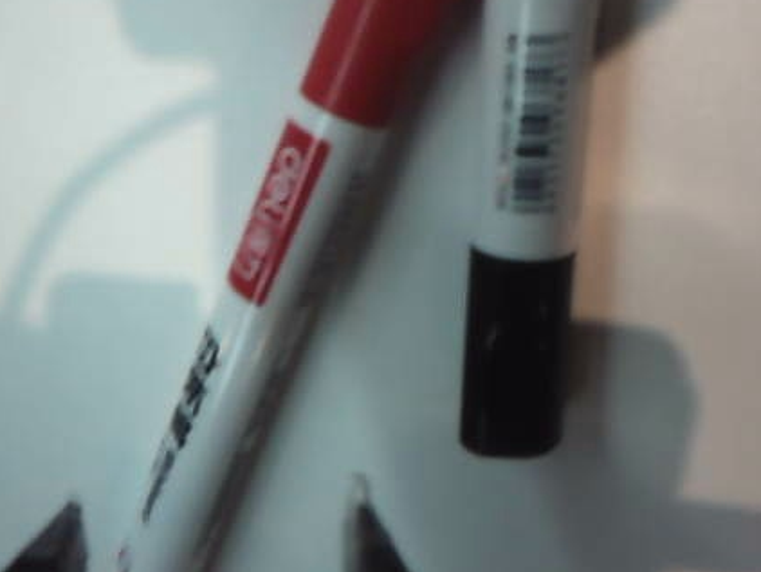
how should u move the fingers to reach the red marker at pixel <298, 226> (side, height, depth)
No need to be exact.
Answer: right: 1 centimetre, up: 2 centimetres and forward: 4 centimetres
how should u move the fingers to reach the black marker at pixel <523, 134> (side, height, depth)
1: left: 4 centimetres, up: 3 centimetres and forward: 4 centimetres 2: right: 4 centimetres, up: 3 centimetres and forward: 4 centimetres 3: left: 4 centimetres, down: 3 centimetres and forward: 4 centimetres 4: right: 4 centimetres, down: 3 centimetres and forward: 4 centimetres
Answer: 2
